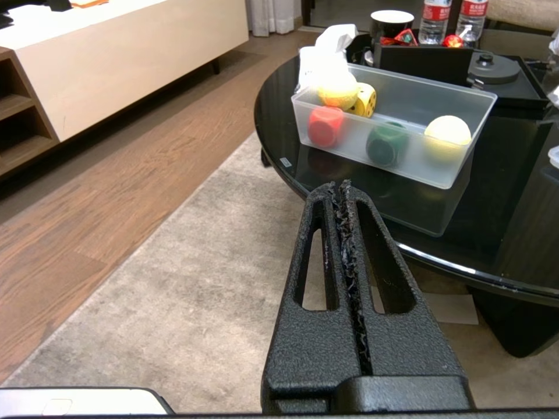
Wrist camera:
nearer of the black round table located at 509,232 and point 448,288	The black round table located at 509,232.
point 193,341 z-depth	81.7 centimetres.
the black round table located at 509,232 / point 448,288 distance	46.7 centimetres.
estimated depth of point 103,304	91.2 centimetres.
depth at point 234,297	89.7 centimetres.
